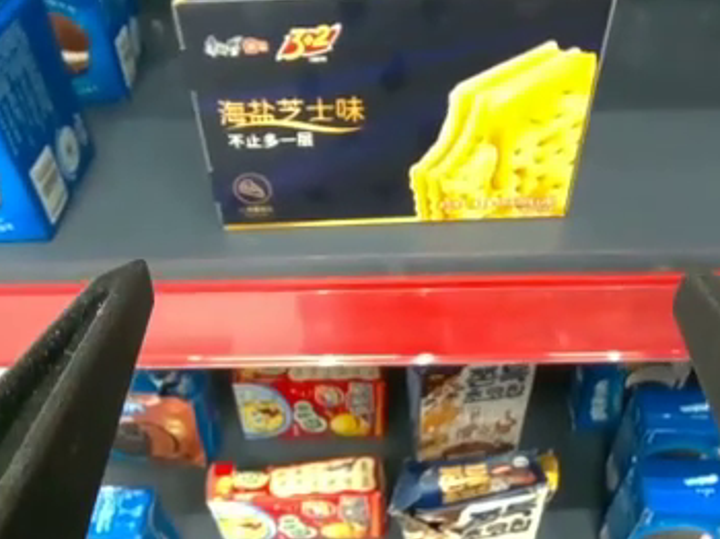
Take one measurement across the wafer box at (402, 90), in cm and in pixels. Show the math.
Physical size ~ 15.6 cm
Endpoints: (194, 97), (595, 85)
Size in the image = sqrt((595 - 194)**2 + (97 - 85)**2) = 401 px
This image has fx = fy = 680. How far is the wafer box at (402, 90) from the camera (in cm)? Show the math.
Distance from the camera = focal length * physical size / size in the image = 680 * 15.6 / 401 = 26.5 cm
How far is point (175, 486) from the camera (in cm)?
65.1
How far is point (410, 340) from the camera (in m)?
0.296
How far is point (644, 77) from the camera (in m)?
0.397
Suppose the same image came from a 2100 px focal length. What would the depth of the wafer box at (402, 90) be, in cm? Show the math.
Distance from the camera = focal length * physical size / size in the image = 2100 * 15.6 / 401 = 81.7 cm
